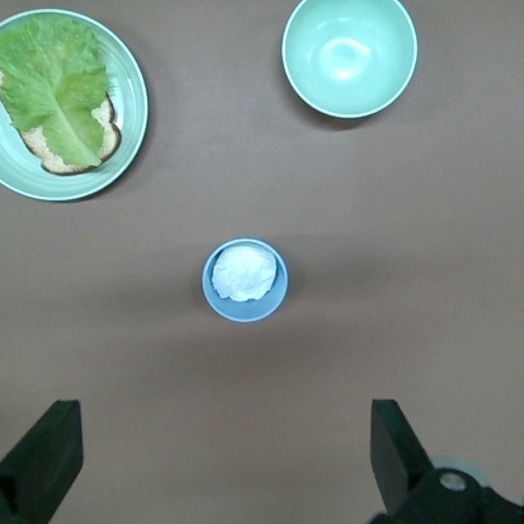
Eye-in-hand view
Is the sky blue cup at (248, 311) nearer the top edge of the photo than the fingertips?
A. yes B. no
A
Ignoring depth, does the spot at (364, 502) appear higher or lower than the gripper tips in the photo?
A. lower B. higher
A
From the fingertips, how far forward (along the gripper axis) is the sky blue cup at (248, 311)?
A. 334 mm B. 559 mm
A
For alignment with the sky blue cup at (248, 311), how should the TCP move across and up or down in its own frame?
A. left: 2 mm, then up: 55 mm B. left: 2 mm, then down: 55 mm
B
